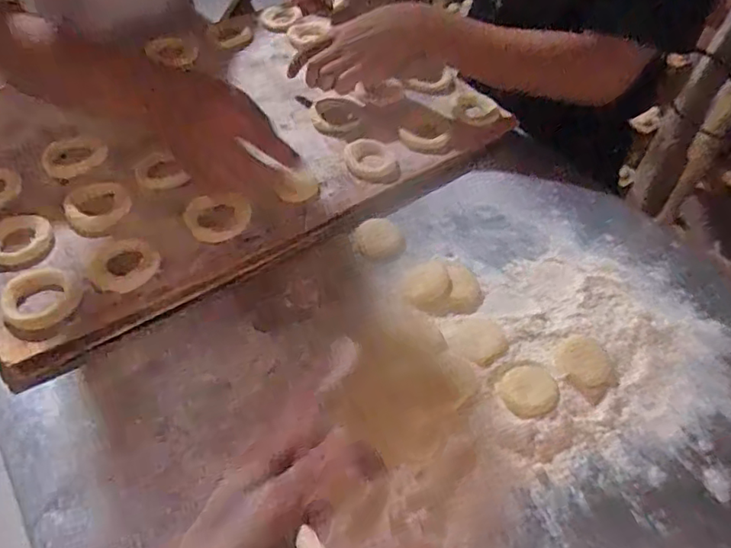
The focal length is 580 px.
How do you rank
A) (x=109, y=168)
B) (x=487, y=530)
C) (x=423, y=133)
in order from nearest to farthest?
(x=487, y=530) → (x=109, y=168) → (x=423, y=133)

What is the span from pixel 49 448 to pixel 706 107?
153.5cm

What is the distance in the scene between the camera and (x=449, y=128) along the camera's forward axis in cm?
69.9

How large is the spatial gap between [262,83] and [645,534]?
666 mm

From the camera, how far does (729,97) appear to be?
51.98 inches

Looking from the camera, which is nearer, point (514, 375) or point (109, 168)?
point (514, 375)

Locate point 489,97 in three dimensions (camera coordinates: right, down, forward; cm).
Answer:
(16.1, -22.9, 74.1)

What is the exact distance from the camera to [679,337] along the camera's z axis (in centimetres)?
53.4

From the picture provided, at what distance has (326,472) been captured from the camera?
12.37 inches

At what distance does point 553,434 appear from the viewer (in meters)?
0.462

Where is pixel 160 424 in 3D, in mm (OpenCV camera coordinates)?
(-165, 121, 474)

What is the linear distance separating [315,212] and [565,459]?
13.53 inches

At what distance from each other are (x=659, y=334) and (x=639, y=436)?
0.110 meters

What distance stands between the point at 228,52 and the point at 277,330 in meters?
0.482

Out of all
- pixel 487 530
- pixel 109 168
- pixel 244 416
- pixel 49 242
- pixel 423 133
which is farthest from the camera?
pixel 423 133

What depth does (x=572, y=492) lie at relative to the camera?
44.2cm

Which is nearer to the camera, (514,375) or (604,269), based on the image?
(514,375)

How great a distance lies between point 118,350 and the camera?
529 mm

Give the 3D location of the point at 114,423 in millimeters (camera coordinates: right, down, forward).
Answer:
(-201, 120, 473)

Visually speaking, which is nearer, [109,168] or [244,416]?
[244,416]

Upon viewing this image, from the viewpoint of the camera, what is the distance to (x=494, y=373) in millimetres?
492

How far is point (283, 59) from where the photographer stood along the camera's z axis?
0.794 meters

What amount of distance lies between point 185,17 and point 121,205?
595 mm
